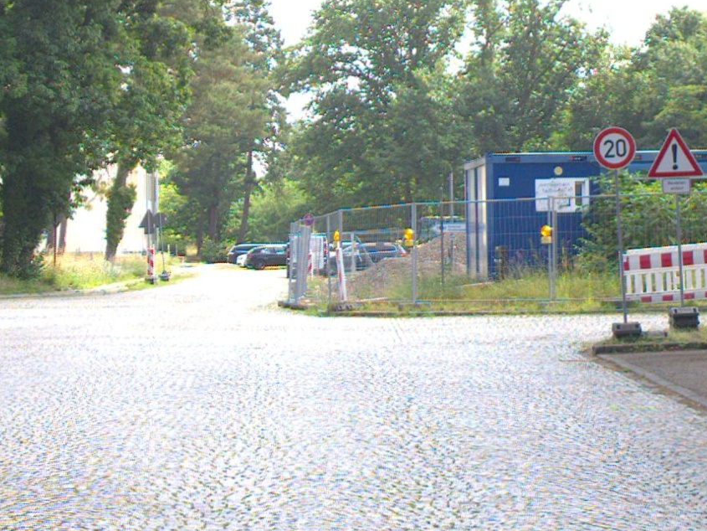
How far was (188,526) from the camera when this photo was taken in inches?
606

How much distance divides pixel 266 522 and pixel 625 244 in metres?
40.5

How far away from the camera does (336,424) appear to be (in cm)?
2366

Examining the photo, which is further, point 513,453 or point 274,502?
point 513,453

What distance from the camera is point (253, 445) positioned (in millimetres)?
21146

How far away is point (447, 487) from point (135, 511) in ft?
9.07

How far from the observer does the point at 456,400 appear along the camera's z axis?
90.7ft

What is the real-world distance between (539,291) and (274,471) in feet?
116

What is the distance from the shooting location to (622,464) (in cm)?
2028

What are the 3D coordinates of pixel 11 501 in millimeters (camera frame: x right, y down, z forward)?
(-1970, 1345, 16473)

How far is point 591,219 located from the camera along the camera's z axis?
5766 centimetres

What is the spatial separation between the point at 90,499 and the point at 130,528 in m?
1.59

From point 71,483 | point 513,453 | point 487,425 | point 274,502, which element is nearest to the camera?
point 274,502

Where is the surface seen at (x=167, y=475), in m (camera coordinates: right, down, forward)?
(-1.19, 1.33, 18.36)

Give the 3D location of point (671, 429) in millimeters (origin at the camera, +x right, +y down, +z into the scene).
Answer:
(2666, 1362, 24093)

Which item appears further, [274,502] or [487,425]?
[487,425]

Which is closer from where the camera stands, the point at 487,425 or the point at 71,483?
the point at 71,483

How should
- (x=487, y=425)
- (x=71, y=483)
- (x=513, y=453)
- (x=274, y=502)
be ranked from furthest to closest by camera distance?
1. (x=487, y=425)
2. (x=513, y=453)
3. (x=71, y=483)
4. (x=274, y=502)

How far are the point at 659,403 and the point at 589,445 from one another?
19.7 feet

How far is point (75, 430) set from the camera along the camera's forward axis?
871 inches

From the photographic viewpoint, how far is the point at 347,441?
21.8 m

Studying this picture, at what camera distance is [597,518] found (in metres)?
16.6

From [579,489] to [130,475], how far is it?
2.88 m
